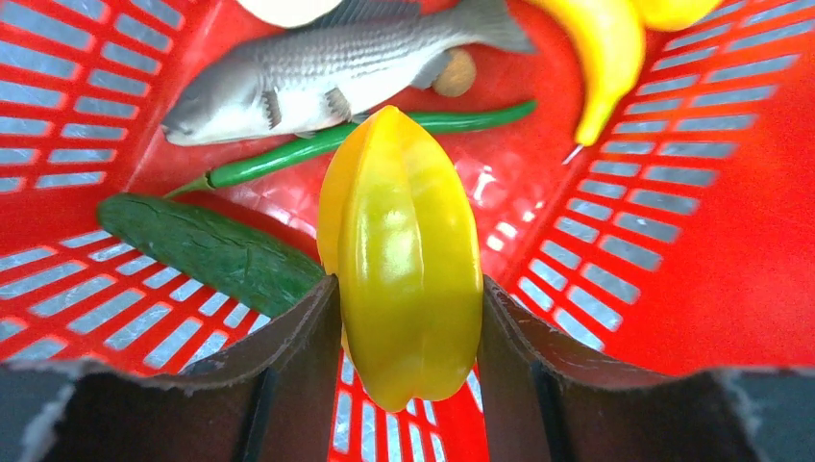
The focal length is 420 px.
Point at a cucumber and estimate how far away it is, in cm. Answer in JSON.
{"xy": [219, 250], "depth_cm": 22.9}
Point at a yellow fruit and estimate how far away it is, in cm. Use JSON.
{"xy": [601, 23], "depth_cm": 24.0}
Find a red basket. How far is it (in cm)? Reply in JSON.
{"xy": [646, 241], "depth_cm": 20.7}
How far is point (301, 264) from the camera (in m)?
0.24
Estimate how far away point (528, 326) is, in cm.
9.6
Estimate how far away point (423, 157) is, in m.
0.12
